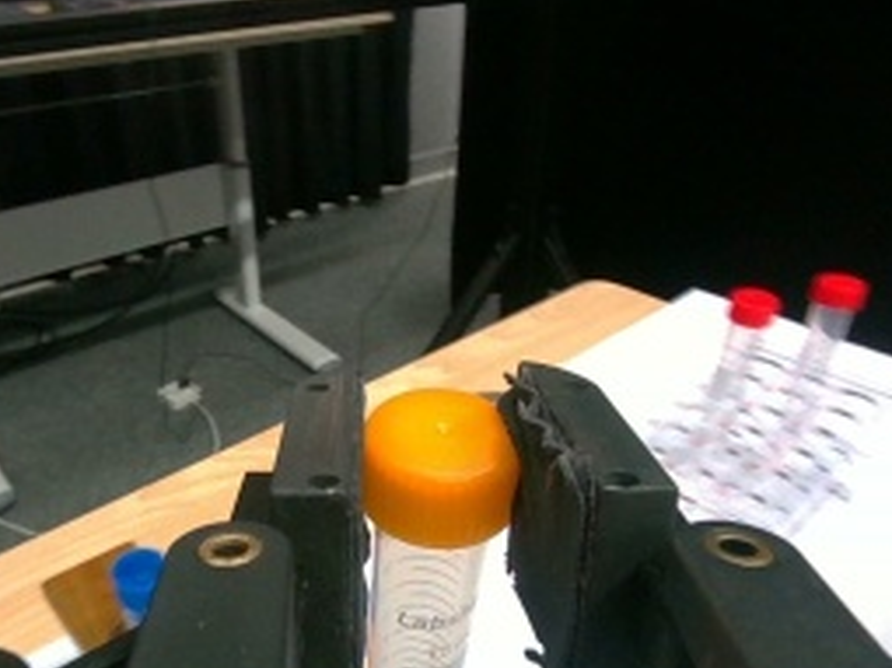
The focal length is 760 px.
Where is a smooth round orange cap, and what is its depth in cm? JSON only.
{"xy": [435, 445], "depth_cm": 8.7}
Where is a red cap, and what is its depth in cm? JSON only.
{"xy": [837, 292], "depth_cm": 36.8}
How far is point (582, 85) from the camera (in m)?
1.393
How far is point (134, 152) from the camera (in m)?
1.988
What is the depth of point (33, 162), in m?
1.826
